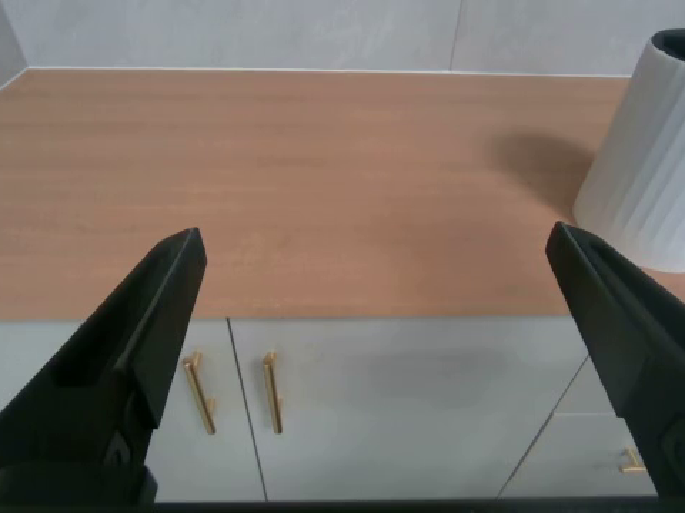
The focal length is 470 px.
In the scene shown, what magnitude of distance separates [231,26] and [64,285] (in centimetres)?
59.0

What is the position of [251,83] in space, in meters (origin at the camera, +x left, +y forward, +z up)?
(0.160, 0.819, 0.307)

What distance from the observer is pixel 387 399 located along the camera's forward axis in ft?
1.853

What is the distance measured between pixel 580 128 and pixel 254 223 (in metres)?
0.549

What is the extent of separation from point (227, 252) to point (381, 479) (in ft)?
1.719

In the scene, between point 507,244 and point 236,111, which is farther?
point 236,111

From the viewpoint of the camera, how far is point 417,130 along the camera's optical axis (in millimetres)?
698

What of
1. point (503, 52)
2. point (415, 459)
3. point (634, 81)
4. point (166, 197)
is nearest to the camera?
point (634, 81)

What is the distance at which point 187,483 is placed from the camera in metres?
0.720

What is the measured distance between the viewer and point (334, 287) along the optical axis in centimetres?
43.0

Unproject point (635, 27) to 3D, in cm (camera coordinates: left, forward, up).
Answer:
(-55.3, 86.2, 43.2)

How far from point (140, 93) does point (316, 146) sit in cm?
34.1

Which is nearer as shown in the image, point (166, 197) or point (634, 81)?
point (634, 81)

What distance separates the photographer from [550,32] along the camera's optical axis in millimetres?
857

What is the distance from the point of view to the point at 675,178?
42.4cm

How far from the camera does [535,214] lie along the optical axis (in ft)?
1.759

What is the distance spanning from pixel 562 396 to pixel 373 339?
0.308 m

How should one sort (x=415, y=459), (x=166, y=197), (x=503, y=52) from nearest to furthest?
(x=166, y=197) → (x=415, y=459) → (x=503, y=52)

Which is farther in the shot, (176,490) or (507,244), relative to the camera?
(176,490)

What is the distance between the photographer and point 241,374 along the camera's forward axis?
0.502 metres

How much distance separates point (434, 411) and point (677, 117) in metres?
0.416

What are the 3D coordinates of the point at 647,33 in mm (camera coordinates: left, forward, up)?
(-574, 861, 421)

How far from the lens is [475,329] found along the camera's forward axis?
1.525 feet
